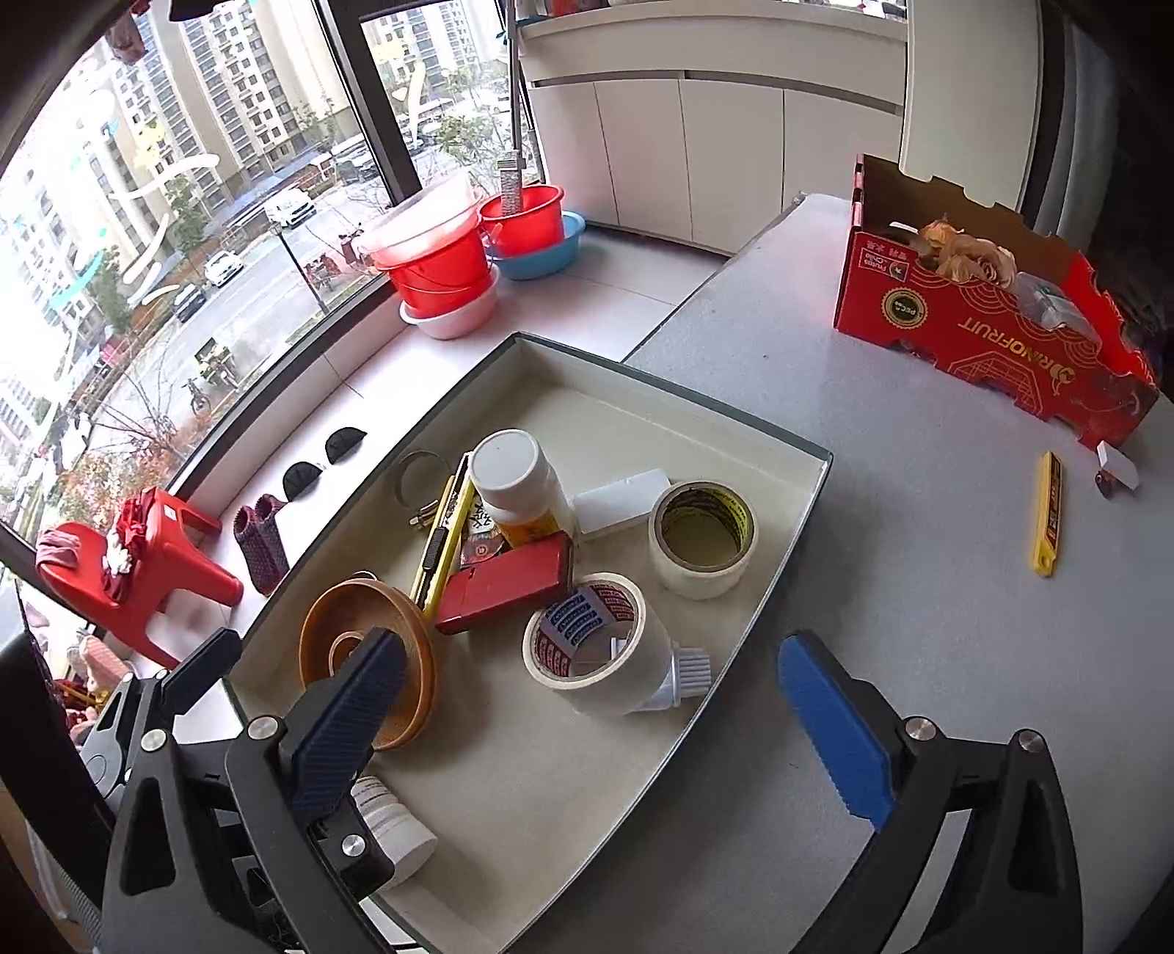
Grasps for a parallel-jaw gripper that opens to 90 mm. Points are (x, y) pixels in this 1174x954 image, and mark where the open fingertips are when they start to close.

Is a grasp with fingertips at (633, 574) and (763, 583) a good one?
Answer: No

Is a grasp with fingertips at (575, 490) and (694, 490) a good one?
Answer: No

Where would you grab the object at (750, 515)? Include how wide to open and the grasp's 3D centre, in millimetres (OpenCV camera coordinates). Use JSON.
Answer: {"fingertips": [[635, 551], [762, 547]], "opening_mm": 60, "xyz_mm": [50, 22, 204]}

